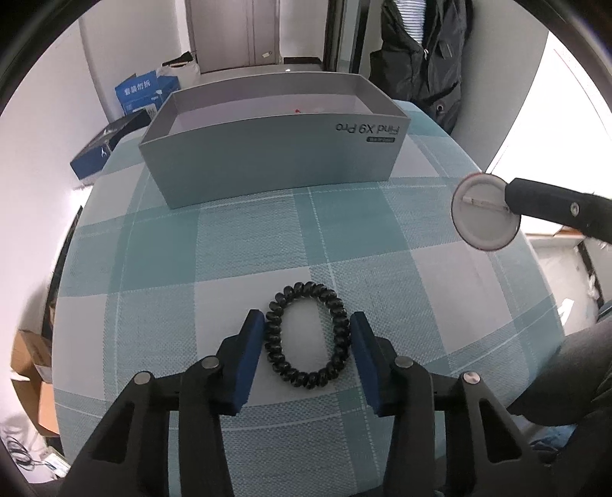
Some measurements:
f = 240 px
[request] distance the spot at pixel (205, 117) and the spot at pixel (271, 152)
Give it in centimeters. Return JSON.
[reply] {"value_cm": 10.7}
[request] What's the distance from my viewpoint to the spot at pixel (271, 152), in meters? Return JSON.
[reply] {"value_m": 0.137}
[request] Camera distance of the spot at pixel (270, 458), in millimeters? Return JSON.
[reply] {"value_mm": 87}
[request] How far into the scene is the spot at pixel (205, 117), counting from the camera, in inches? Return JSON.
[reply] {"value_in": 7.0}
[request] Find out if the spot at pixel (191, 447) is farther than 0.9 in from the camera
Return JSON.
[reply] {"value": true}
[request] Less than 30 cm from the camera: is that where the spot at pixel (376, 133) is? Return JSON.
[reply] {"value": true}
